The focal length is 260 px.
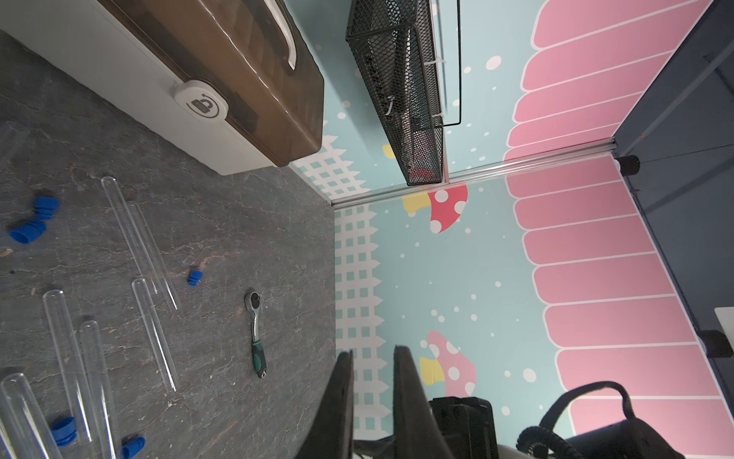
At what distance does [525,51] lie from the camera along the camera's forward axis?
53.0 centimetres

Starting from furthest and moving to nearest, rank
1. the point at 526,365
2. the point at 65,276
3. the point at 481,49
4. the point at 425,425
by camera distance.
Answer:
the point at 526,365, the point at 481,49, the point at 65,276, the point at 425,425

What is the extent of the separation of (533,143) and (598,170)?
0.715 feet

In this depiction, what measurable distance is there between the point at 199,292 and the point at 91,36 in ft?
1.043

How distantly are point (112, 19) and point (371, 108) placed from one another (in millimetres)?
468

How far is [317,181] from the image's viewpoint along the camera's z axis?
35.31 inches

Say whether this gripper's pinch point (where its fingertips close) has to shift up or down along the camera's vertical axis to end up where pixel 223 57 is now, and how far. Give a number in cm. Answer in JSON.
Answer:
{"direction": "up", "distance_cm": 21.9}

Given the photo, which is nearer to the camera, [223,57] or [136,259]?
[223,57]

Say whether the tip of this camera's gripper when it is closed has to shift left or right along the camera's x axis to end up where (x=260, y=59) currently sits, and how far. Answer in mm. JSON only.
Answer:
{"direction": "left", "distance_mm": 132}

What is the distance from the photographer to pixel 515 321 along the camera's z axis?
73.6 centimetres

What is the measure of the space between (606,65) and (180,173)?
2.890 ft

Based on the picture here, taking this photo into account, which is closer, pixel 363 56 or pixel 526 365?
pixel 363 56

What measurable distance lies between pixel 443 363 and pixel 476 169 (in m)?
0.598

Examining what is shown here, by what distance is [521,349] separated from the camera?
710 mm

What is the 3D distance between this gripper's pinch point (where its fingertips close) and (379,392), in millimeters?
819

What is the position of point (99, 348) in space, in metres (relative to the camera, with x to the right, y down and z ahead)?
(-0.301, 0.130, 0.285)

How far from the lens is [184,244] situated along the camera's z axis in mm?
399

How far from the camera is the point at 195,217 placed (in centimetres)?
42.7

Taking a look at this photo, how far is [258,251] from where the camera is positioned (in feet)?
1.824

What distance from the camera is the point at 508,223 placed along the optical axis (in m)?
0.827

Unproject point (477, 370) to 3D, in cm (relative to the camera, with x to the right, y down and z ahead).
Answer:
(30.4, 39.1, 72.7)

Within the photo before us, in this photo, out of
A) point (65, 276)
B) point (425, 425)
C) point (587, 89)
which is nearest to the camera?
point (425, 425)

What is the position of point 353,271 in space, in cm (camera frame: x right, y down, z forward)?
(-6.3, 16.5, 93.9)

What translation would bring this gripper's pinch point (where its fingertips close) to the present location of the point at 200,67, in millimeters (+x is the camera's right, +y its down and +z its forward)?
(-190, -213, 190)

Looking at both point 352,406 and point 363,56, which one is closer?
point 352,406

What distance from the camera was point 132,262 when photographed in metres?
0.329

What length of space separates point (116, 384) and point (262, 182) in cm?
41.0
